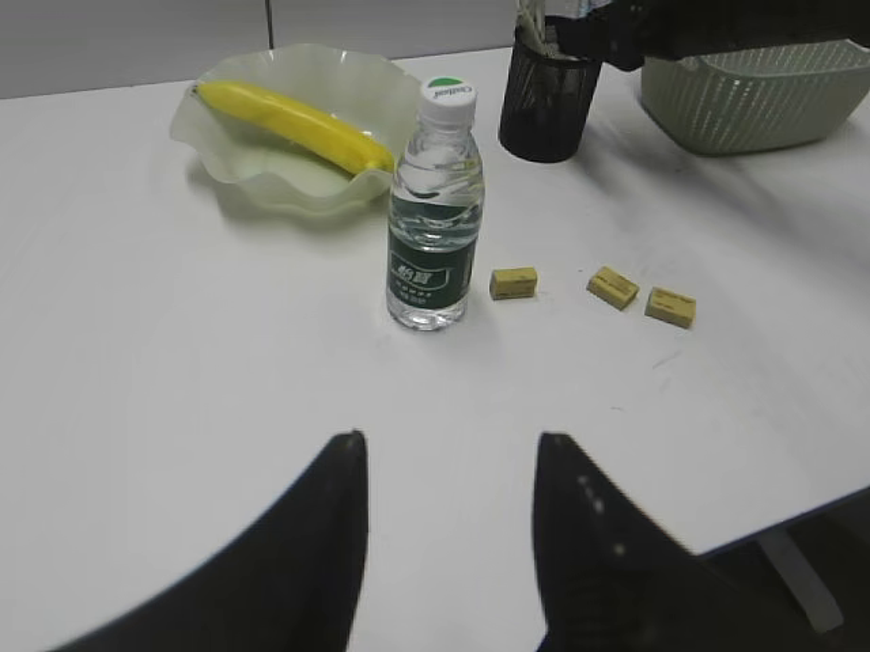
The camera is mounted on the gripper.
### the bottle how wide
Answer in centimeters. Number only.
5.5

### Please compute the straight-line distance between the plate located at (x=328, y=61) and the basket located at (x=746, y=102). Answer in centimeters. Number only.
37.2

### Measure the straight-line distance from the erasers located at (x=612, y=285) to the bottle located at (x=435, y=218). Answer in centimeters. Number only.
17.0

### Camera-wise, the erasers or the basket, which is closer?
erasers

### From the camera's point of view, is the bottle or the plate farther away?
plate

